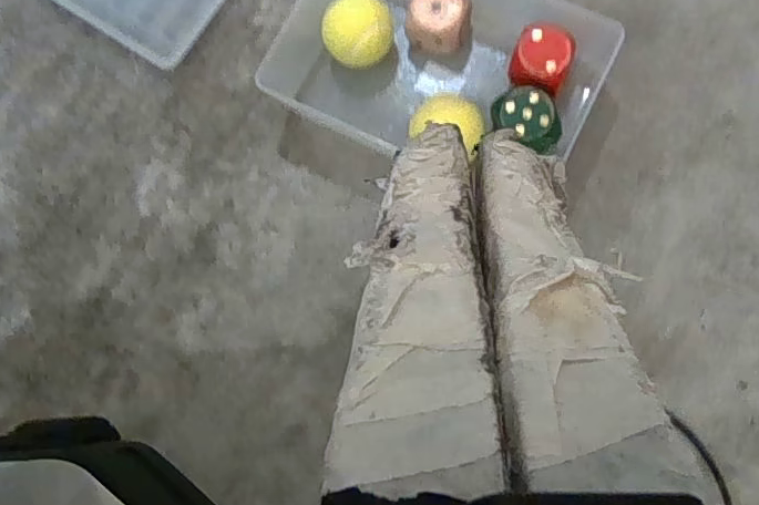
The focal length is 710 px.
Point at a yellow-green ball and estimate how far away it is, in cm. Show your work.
Location: (358, 34)
Edge pixels: (321, 29), (392, 29)
Apparent size = 392 - 321 = 71 px
Physical size ~ 6.3 cm
Depth = focal length * physical size / apparent size = 710 * 6.3 / 71 = 63.0 cm
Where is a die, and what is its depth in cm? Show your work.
Location: (541, 62)
Edge pixels: (534, 85), (552, 24)
Apparent size = sqrt((552 - 534)**2 + (85 - 24)**2) = 64 px
Physical size ~ 5.4 cm
Depth = focal length * physical size / apparent size = 710 * 5.4 / 64 = 59.9 cm
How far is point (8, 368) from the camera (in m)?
0.649
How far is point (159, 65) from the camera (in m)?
0.690
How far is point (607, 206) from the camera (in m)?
0.625
